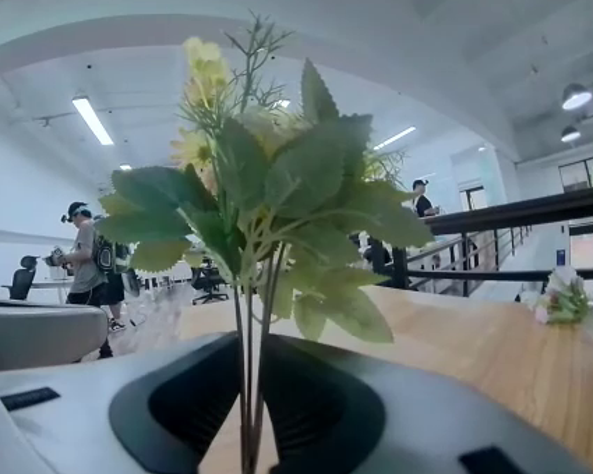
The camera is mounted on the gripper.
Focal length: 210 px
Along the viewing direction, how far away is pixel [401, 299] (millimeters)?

Approx. 740 mm.

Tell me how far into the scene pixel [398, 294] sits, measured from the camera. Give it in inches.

Approx. 31 in.

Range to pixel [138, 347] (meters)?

Approx. 1.67 m.

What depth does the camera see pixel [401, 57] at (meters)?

Approx. 1.32 m.

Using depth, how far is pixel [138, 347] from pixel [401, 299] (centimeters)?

Approx. 236 cm.

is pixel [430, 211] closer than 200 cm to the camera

No.

